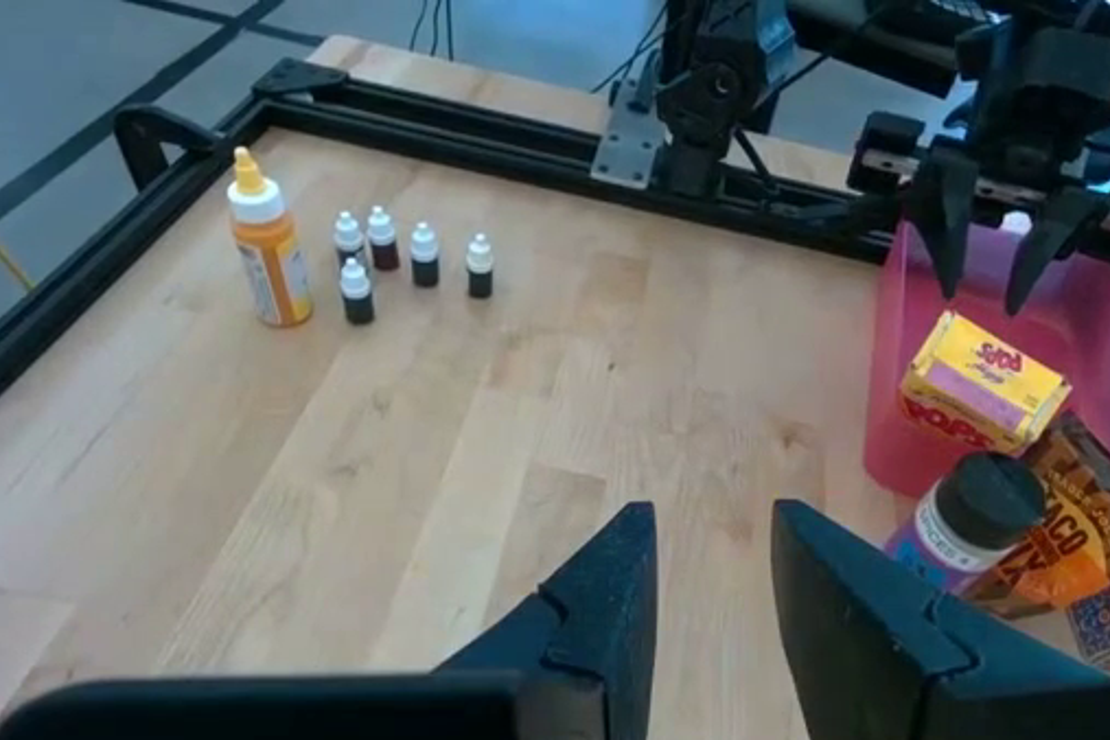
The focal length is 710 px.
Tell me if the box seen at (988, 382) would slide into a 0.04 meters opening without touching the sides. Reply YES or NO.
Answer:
NO
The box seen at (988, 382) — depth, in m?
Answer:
The box seen at (988, 382) sits about 0.379 meters away.
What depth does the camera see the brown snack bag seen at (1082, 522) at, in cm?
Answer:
Its depth is about 35.8 centimeters.
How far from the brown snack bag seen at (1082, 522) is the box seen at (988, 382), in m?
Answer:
Looks like 0.084 meters.
